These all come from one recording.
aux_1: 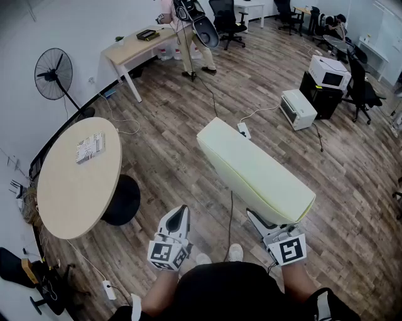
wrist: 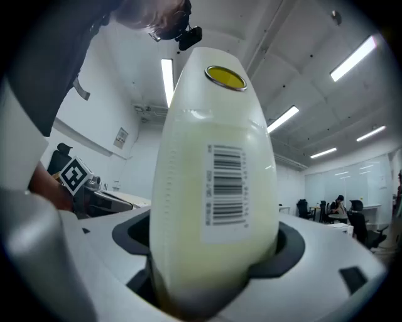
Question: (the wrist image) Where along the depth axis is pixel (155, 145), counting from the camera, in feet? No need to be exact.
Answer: About 11 ft.

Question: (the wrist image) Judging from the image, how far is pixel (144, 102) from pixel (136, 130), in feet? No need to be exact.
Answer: Estimated: 4 ft.

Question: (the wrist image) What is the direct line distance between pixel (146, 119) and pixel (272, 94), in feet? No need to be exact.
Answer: Estimated: 14 ft.

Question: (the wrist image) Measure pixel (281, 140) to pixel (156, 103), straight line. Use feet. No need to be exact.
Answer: It comes to 17 ft.

